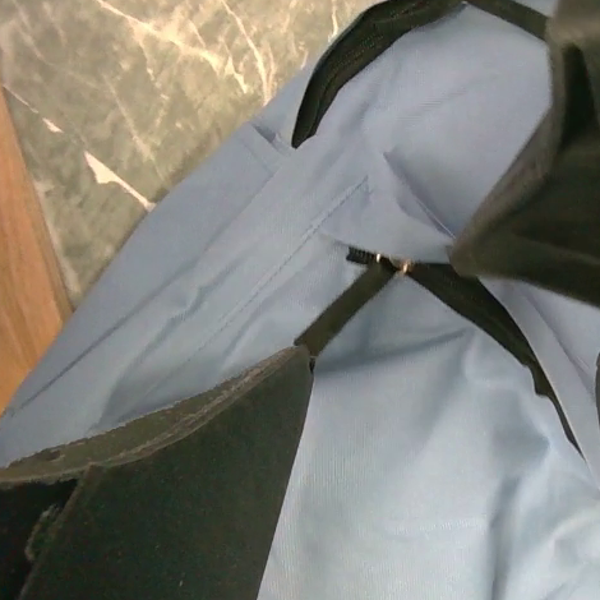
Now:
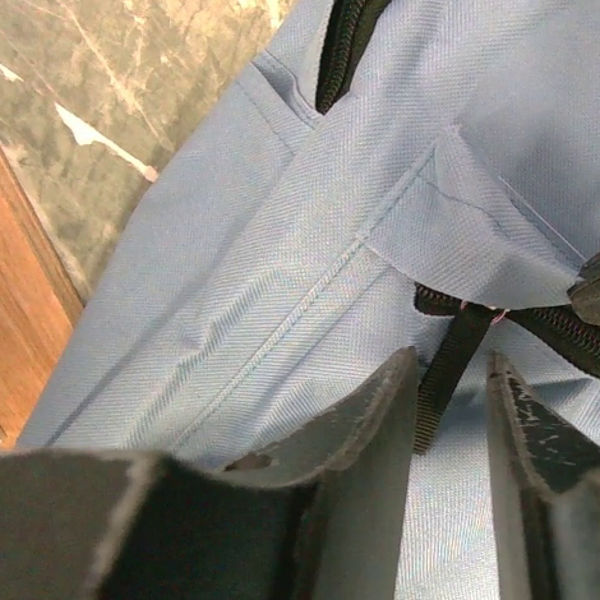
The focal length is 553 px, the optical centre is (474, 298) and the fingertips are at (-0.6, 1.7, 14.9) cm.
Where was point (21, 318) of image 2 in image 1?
[18, 318]
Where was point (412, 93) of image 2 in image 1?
[358, 138]
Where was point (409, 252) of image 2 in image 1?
[347, 229]
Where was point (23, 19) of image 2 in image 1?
[74, 90]
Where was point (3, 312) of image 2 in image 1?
[3, 312]
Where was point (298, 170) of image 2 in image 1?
[277, 182]
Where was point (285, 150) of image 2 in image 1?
[266, 171]
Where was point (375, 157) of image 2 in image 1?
[330, 175]
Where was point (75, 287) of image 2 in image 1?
[70, 298]
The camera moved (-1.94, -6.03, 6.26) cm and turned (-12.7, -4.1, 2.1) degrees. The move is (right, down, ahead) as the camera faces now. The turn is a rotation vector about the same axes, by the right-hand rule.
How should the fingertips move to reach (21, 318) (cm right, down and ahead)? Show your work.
In image 1: (18, 318)
Lens distortion: small
Corrected for the turn = (18, 318) rotated by (12.7, 4.1, -2.1) degrees = (74, 212)
Parallax in y = 212 - 318 = -106 px
Pixels from centre = 212 - 298 = -86 px
Depth = (focal length * move down - pixels from centre * move ahead) / parallax = (553 * (-6.03) - (-86) * 6.26) / (-106) = (-3334.59 - (-538.36)) / (-106) = -2796.23 / (-106) = 26.4 cm
Right of the camera: about -22.0 cm
Down from the camera: about 1.0 cm
Offset = (right, down, depth) - fingertips = (-22.0, 1.0, 26.4) - (-0.6, 1.7, 14.9) = (-21.4, -0.7, 11.5) cm
If I closed now, would that point be between the fingertips? no
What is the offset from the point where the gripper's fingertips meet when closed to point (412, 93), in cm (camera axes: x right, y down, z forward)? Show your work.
In image 1: (358, 138)
Lens distortion: small
Corrected for the turn = (358, 138) rotated by (12.7, 4.1, -2.1) degrees = (381, 1)
Parallax in y = 1 - 93 = -92 px
Pixels from centre = 1 - 298 = -297 px
Depth = (focal length * move down - pixels from centre * move ahead) / parallax = (553 * (-6.03) - (-297) * 6.26) / (-92) = (-3334.59 - (-1859.22)) / (-92) = -1475.37 / (-92) = 16.0 cm
Right of the camera = (x - centre x) * depth / focal length = (412 - 474) * 16.0 / 553 = -1.8 cm
Down from the camera = (y - centre y) * depth / focal length = (93 - 298) * 16.0 / 553 = -5.9 cm
Offset = (right, down, depth) - fingertips = (-1.8, -5.9, 16.0) - (-0.6, 1.7, 14.9) = (-1.2, -7.6, 1.1) cm
If I closed now, would that point be between the fingertips? no
